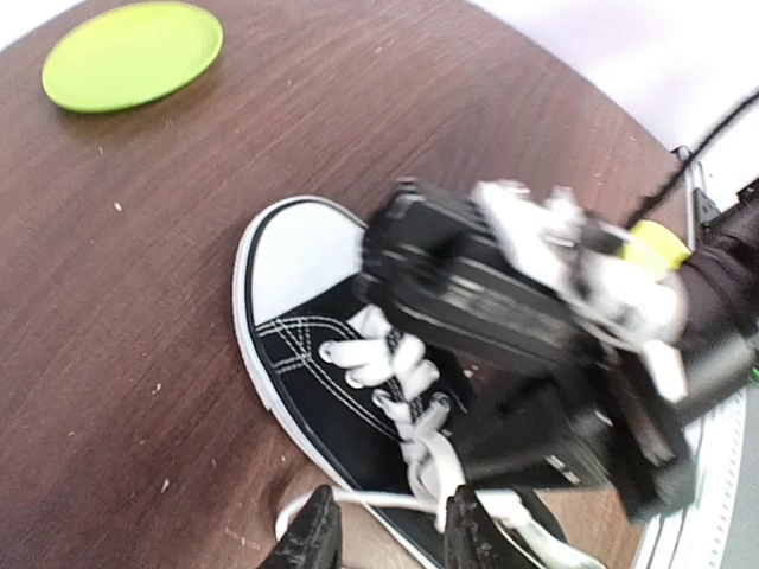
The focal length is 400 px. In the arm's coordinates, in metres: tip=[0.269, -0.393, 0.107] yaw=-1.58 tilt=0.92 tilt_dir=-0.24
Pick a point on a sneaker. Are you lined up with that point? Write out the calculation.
Sneaker: at (368, 397)
Going straight down, the gripper lands at: (344, 492)
Error right in the picture ≈ 0.009 m
Error up in the picture ≈ 0.043 m
Picture right, in the arm's axes = (cos(yaw), sin(yaw)) = (cos(-1.58), sin(-1.58)) = (-0.009, -1.000)
Picture up, in the arm's axes = (-sin(yaw), cos(yaw)) = (1.000, -0.009)
Move = error right × picture right + error up × picture up = 0.009 × (-0.009, -1.000) + 0.043 × (1.000, -0.009) = (0.043, -0.009) m
New position = tip + move = (0.269, -0.393) + (0.043, -0.009) = (0.312, -0.402) m
Length of the move = √(0.043² + (-0.009)²) = 0.044 m
Lined up (within 0.02 m)? 0.044 ≥ 0.02, so no
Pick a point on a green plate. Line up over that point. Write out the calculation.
Green plate: at (131, 56)
Going straight down, the gripper lands at: (344, 492)
Error right in the picture ≈ -0.198 m
Error up in the picture ≈ 0.283 m
Picture right, in the arm's axes = (cos(yaw), sin(yaw)) = (cos(-1.58), sin(-1.58)) = (-0.009, -1.000)
Picture up, in the arm's axes = (-sin(yaw), cos(yaw)) = (1.000, -0.009)
Move = error right × picture right + error up × picture up = -0.198 × (-0.009, -1.000) + 0.283 × (1.000, -0.009) = (0.285, 0.195) m
New position = tip + move = (0.269, -0.393) + (0.285, 0.195) = (0.554, -0.198) m
Length of the move = √(0.285² + 0.195²) = 0.345 m
Lined up before moving (within 0.02 m)? 0.345 ≥ 0.02, so no
